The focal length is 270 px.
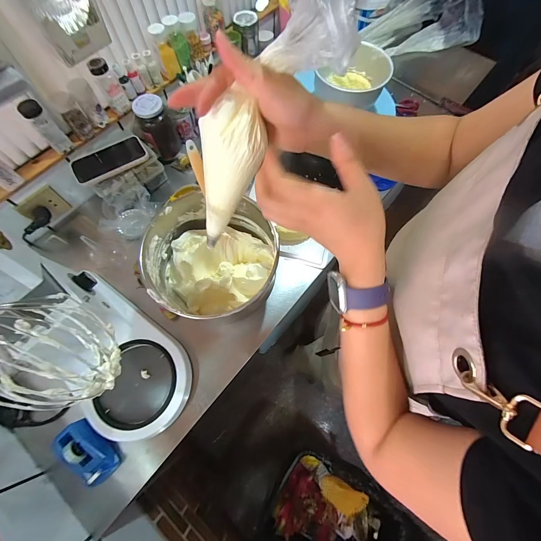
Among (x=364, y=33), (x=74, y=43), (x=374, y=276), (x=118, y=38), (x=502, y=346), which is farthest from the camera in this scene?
(x=364, y=33)

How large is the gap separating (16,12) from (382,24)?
3.329ft

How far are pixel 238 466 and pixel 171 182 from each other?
3.548ft

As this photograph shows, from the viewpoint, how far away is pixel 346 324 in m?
0.293

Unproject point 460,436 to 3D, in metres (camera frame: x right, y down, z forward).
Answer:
(0.142, 0.124, 0.204)

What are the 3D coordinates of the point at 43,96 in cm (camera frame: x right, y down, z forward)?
(-46.2, -35.4, 55.8)

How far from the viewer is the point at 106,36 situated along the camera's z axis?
1.716 ft

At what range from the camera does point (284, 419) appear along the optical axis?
1251mm

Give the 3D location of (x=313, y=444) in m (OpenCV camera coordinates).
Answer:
(0.187, 0.760, 1.199)

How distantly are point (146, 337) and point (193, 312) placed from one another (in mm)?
124

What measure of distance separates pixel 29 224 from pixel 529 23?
7.892 ft

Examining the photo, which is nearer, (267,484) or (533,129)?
(533,129)

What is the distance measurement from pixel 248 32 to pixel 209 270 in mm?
657

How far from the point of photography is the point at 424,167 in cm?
34.5

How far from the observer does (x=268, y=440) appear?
1189 millimetres

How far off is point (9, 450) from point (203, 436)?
0.722 meters

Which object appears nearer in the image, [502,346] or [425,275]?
[502,346]

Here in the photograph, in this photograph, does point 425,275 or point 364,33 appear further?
point 364,33

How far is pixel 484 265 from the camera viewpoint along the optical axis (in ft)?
0.587

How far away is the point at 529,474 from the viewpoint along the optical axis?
14.0 centimetres

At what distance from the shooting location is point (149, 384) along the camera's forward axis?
22.39 inches

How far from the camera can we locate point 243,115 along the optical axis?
0.274 meters

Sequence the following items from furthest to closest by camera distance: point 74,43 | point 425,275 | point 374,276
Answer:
point 74,43 → point 374,276 → point 425,275
